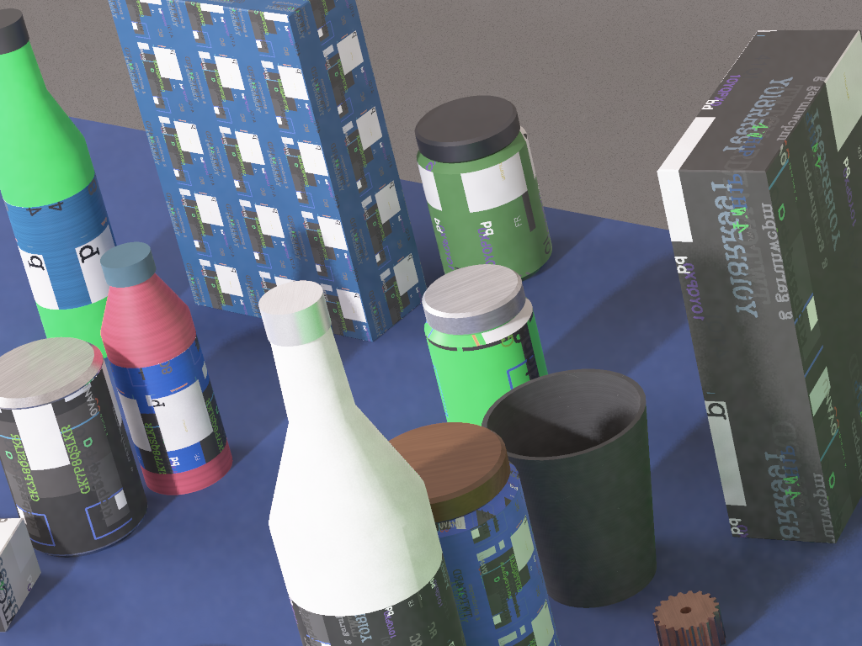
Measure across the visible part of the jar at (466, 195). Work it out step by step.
Physical size ≈ 6.9 cm
Edge pixels: (428, 204), (536, 179)
Size in pixels = sqrt((536 - 428)^2 + (204 - 179)^2) = 111 px
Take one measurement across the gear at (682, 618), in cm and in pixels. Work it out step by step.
Physical size ≈ 3.5 cm
Edge pixels: (653, 618), (721, 618)
Size in pixels = 721 - 653 = 68 px
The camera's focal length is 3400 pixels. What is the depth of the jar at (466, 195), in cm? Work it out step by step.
Depth = focal length * physical size / size in pixels = 3400 * 6.9 / 111 = 211.4 cm
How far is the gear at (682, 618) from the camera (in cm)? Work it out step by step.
Depth = focal length * physical size / size in pixels = 3400 * 3.5 / 68 = 175.0 cm
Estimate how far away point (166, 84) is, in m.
2.113
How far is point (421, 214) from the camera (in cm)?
225.4
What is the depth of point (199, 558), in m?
1.943
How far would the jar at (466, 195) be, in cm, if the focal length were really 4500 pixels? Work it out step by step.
Depth = focal length * physical size / size in pixels = 4500 * 6.9 / 111 = 279.7 cm
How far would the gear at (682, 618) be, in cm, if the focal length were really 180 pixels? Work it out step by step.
Depth = focal length * physical size / size in pixels = 180 * 3.5 / 68 = 9.3 cm
